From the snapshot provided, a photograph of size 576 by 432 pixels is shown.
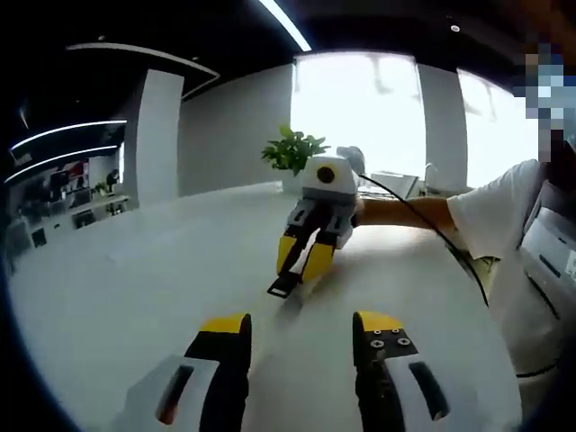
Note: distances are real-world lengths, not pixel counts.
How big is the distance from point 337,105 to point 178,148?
347.3 cm

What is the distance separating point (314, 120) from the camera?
2.264m

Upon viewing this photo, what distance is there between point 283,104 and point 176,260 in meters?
2.764

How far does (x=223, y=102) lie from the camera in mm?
2720

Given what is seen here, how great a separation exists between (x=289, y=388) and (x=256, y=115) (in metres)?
3.141

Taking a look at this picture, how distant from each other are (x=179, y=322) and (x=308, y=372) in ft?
0.432

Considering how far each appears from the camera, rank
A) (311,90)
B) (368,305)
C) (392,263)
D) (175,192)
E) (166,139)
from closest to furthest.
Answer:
1. (368,305)
2. (392,263)
3. (311,90)
4. (166,139)
5. (175,192)

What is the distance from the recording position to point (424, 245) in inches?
13.50

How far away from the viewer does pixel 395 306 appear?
0.180 m

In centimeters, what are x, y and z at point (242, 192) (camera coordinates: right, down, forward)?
(-32.9, -21.0, 111.9)

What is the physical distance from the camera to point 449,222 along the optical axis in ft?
0.986

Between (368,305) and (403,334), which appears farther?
(368,305)

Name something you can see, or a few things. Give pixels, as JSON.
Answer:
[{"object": "white counter", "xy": [135, 298]}]

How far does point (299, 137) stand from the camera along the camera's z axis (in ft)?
3.205

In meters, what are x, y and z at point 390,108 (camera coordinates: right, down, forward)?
(1.133, -1.434, 1.787)

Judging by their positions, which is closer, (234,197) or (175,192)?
(234,197)

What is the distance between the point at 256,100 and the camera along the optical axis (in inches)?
98.00

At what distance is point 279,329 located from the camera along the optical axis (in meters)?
0.157
